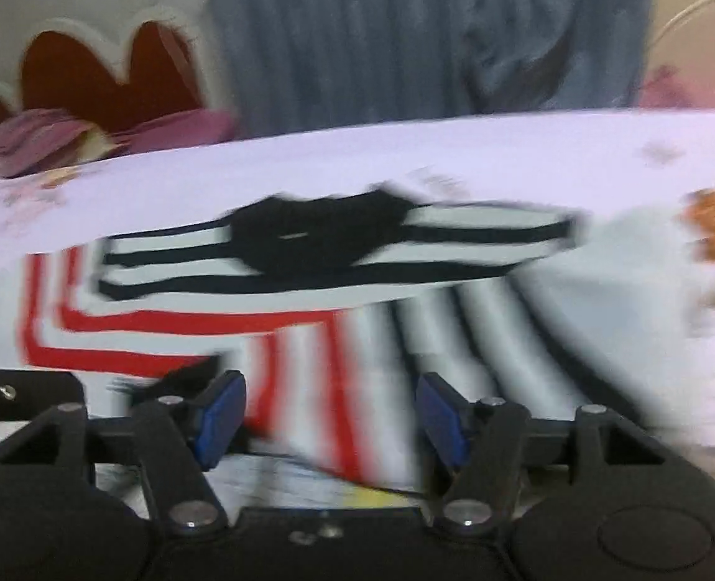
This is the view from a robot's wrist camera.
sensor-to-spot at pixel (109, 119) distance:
162.9 centimetres
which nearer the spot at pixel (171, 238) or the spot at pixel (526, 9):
the spot at pixel (171, 238)
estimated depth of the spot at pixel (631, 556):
4.4 centimetres
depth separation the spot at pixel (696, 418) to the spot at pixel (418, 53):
115.0 centimetres
